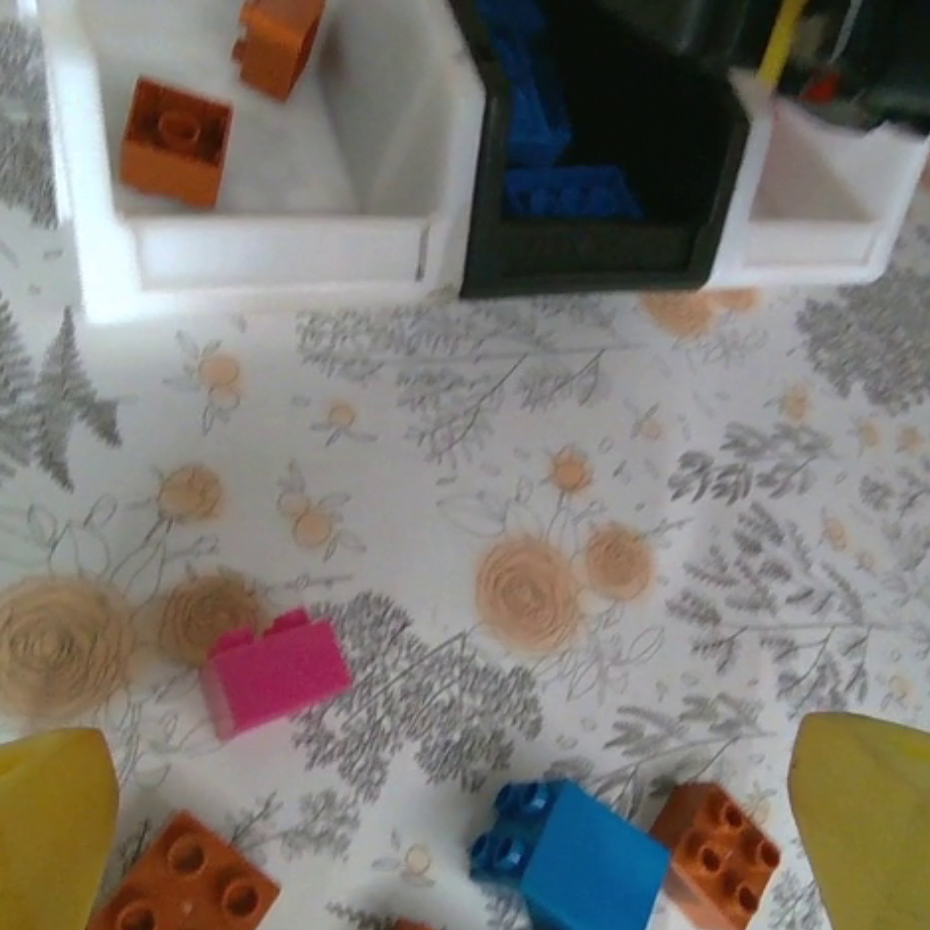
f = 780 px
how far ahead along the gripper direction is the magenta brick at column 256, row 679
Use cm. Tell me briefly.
About 8.1 cm, forward only.
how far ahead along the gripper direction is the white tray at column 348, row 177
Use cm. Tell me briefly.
About 25.6 cm, forward only.
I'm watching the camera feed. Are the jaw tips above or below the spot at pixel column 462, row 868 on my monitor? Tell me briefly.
In the frame, the jaw tips are above the spot at pixel column 462, row 868.
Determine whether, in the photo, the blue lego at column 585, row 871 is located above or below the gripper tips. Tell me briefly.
In the photo, the blue lego at column 585, row 871 is below the gripper tips.
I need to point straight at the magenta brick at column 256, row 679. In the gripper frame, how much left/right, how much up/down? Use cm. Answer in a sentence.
Move the gripper 4.7 cm left and 5.7 cm down.
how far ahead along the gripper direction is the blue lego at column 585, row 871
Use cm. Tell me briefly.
About 6.9 cm, forward only.
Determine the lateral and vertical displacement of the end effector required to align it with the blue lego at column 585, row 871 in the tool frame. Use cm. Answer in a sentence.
The sideways and vertical offset from the gripper's axis to the blue lego at column 585, row 871 is 3.8 cm right and 11.2 cm down.
